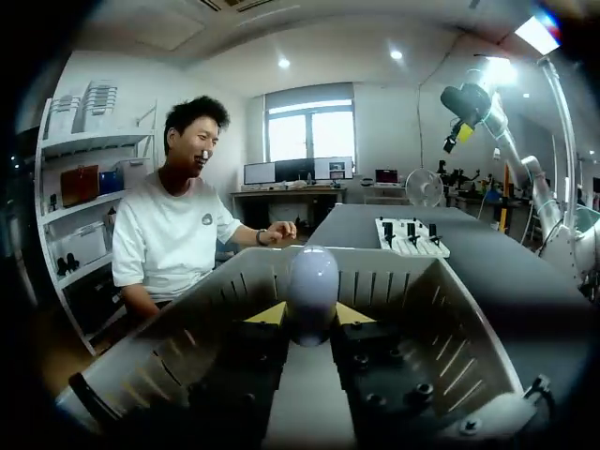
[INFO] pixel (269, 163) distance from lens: 9.9ft
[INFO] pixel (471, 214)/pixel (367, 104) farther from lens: pixel (367, 104)
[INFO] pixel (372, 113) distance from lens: 8.8ft
